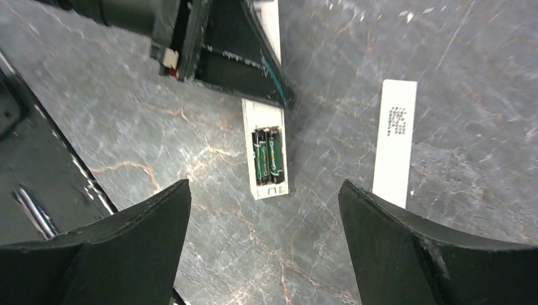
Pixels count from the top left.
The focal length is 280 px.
Operator: How much lateral travel brings the tool tip in line with the white printed strip at (398, 94)? (Unit: centimeters)
Robot: right: 11.8
Operator: how much further does the gripper need to advance to be level with the white printed strip at (398, 94)
(Unit: centimeters) Digits only.
Robot: 11.1
